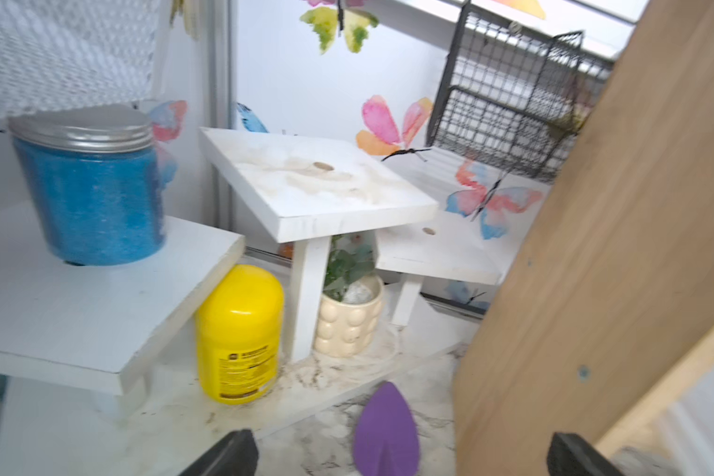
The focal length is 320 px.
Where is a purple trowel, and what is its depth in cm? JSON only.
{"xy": [386, 437], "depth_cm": 33.4}
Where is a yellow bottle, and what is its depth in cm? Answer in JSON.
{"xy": [239, 315], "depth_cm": 25.5}
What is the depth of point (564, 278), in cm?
24.1
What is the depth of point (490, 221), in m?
0.522
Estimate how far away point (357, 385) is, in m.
0.367
